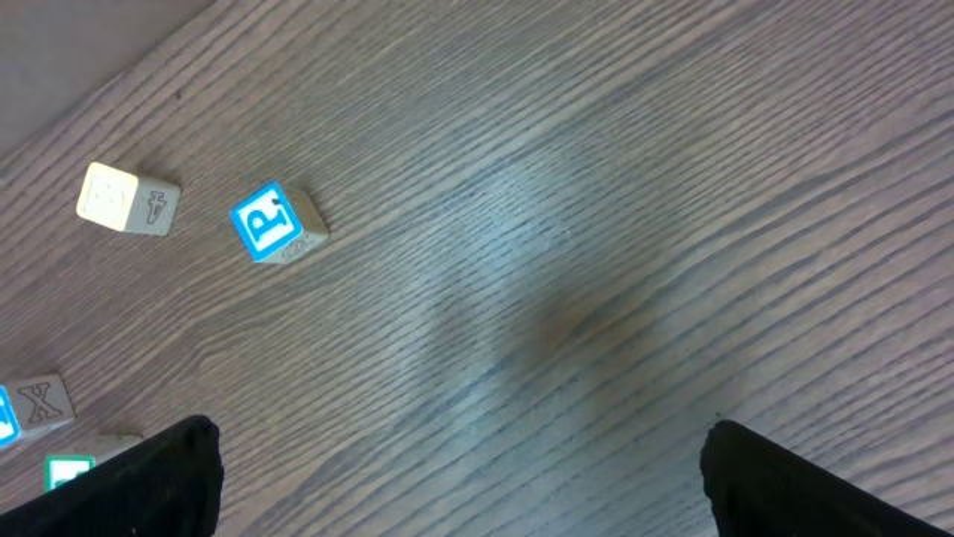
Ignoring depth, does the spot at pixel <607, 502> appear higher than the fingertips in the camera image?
No.

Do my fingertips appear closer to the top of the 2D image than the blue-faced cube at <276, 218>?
No.

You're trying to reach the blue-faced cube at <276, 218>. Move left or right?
The answer is left.

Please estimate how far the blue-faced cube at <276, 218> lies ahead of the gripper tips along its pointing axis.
0.149 m.

